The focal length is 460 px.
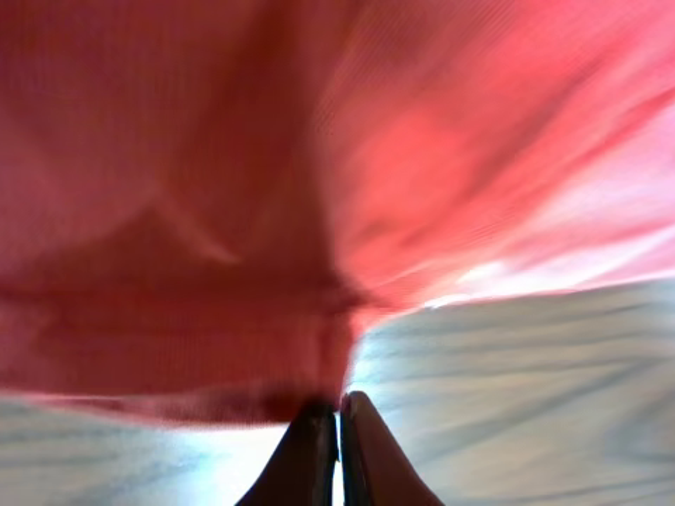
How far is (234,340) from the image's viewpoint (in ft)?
0.338

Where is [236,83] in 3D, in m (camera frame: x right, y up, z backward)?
(-0.017, 0.029, -0.078)

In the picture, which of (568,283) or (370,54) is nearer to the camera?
(370,54)

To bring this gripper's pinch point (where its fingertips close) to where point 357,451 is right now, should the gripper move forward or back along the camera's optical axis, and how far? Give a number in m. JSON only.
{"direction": "back", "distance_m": 0.027}

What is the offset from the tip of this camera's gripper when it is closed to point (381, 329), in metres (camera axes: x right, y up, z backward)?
(0.012, 0.014, -0.023)

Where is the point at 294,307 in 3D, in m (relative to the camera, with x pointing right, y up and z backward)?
(-0.010, -0.012, -0.105)

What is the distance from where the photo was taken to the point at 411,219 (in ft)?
0.328

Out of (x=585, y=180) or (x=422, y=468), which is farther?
(x=422, y=468)

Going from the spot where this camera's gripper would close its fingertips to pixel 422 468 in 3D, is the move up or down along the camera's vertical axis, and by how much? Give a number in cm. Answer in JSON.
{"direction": "down", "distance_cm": 4.0}

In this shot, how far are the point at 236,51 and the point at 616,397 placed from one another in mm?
171

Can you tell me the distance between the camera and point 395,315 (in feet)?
0.382

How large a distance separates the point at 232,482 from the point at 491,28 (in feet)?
0.437

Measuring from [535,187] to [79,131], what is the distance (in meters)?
0.093

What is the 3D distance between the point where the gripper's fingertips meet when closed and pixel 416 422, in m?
0.056

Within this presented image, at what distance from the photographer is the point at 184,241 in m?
0.091

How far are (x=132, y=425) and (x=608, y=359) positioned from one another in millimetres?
147

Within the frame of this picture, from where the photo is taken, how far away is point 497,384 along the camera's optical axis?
143 millimetres

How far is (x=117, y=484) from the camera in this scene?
122 millimetres

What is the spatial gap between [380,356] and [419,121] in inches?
2.51

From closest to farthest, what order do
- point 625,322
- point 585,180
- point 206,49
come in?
point 206,49 < point 585,180 < point 625,322

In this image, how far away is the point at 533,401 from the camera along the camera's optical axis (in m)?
0.152

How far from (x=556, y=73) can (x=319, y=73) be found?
4.8cm

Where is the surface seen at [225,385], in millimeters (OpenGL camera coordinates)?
(-26, -31, -106)

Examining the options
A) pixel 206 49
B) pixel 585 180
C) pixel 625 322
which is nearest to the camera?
pixel 206 49

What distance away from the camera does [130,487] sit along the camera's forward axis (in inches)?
4.87

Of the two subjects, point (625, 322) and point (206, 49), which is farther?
point (625, 322)

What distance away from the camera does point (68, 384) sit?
0.323ft
